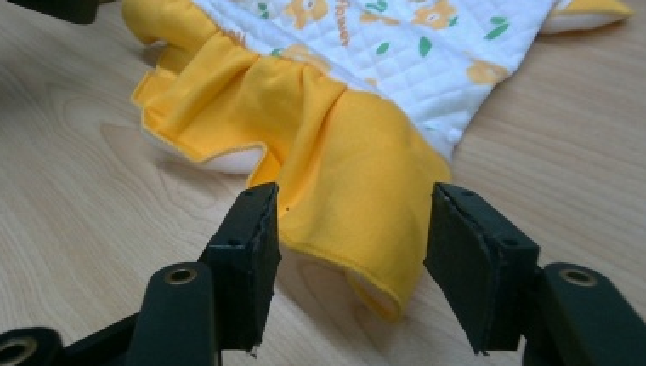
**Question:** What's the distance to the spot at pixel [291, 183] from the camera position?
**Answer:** 14.2 cm

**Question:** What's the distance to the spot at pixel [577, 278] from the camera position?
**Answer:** 6.6 cm

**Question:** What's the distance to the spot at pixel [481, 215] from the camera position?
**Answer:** 8.0 cm

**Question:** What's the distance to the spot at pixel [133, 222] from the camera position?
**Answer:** 17.1 cm

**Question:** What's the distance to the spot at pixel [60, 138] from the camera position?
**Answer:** 21.2 cm

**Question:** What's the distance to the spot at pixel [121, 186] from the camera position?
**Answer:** 18.5 cm

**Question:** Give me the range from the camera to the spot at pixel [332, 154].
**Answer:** 13.6 cm

